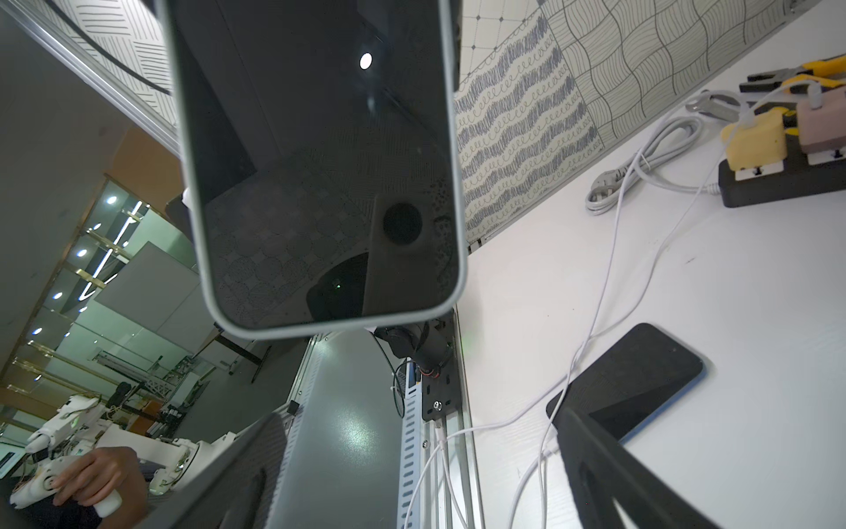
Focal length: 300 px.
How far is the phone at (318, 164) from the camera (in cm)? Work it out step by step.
Physical span ≈ 7.2 cm
Edges: (183, 171), (456, 157)
Span in the image = sqrt((456 - 183)^2 + (171 - 157)^2) = 273 px
Depth = focal length * physical span / span in the image = 300 * 7.2 / 273 = 7.9 cm
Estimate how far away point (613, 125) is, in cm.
61.4
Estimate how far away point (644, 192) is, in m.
0.442
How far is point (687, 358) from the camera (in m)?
0.280
